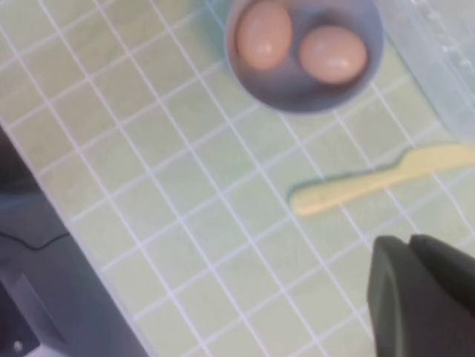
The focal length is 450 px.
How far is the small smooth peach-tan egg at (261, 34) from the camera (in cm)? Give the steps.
Physical size ≈ 4.5 cm
Edge pixels: (237, 34), (292, 34)
Size in pixels = 292 − 237 = 55 px
Distance from the camera = focal length × physical size ÷ size in pixels = 450 × 4.5 ÷ 55 = 36.8 cm
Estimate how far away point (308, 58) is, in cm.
35.5
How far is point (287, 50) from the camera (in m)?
0.376
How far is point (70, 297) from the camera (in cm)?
86.4
